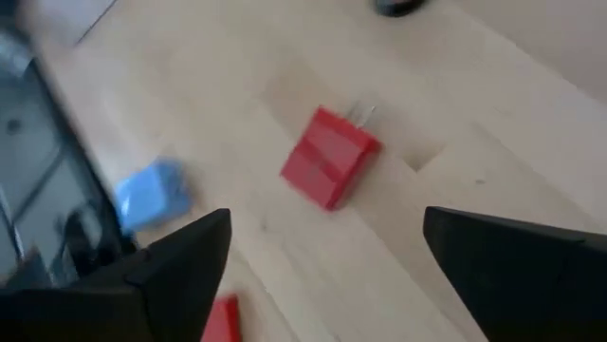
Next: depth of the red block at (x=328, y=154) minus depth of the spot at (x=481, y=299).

The extra depth of the red block at (x=328, y=154) over the spot at (x=481, y=299) is 12 centimetres.

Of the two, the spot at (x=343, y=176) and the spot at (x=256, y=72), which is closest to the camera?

From the camera's viewpoint, the closer of the spot at (x=343, y=176) and the spot at (x=256, y=72) is the spot at (x=343, y=176).

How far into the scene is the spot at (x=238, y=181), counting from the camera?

The distance between the lens and the spot at (x=238, y=181) is 26 centimetres.

